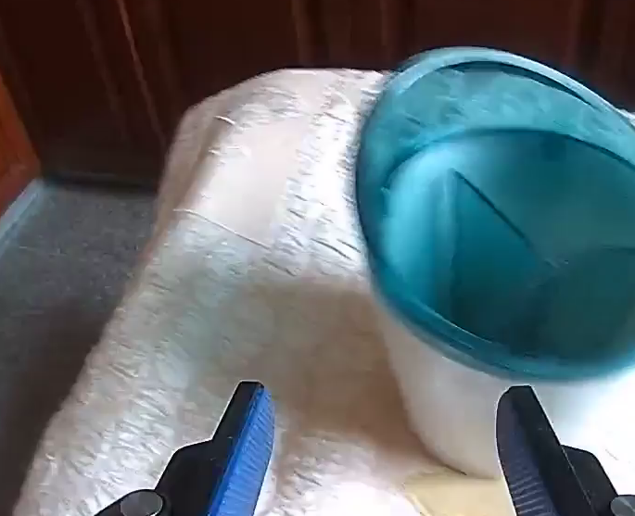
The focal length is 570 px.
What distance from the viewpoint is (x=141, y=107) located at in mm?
1046

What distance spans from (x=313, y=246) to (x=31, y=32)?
978 millimetres

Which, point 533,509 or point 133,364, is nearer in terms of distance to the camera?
point 533,509

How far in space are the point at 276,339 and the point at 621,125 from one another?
0.192 metres

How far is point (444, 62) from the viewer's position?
200mm

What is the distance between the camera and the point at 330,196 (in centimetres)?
33.3

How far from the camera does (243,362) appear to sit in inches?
11.20

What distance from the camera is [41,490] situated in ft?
0.815

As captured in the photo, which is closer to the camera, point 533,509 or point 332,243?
point 533,509

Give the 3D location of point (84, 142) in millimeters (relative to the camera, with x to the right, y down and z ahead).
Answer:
(-517, -253, 1171)

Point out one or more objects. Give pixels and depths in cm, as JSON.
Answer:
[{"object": "white utensil holder", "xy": [526, 272], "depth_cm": 21.2}]

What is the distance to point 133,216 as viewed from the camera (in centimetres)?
122.5

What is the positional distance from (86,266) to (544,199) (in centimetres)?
109.8

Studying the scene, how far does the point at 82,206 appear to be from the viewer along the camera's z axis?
1.274 meters

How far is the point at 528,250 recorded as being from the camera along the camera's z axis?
0.216 m

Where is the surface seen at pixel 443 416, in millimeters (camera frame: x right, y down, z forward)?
(46, 59, 202)

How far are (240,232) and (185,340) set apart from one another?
0.071 m
